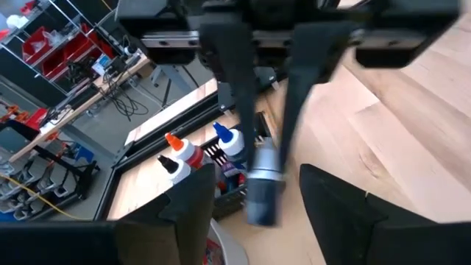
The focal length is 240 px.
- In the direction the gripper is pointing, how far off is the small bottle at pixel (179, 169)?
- 0.151m
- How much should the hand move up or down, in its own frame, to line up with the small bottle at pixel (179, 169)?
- 0.078m down
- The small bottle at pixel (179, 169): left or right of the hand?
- left
